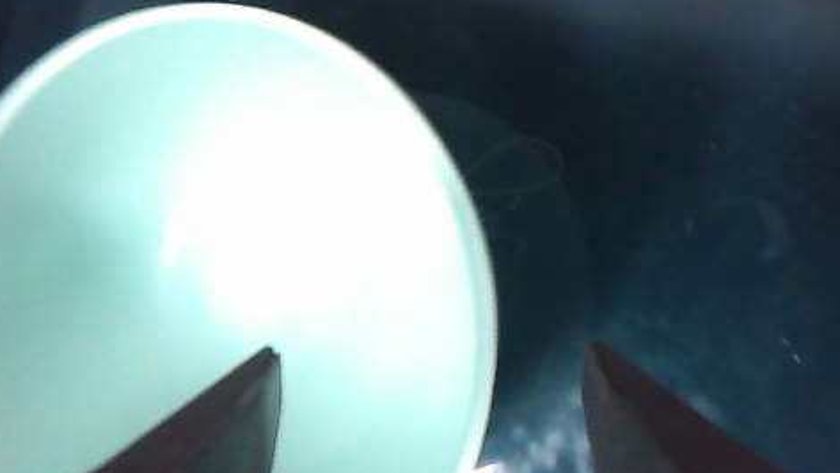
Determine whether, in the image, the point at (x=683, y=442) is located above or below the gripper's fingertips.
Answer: Below.
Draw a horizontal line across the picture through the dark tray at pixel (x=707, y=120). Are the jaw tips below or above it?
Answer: Below.
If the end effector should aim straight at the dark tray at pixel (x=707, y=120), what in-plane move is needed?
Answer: 0.060 m right / 0.021 m up.
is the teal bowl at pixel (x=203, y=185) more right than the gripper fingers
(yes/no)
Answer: No.
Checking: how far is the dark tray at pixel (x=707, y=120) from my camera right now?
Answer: 0.174 m.
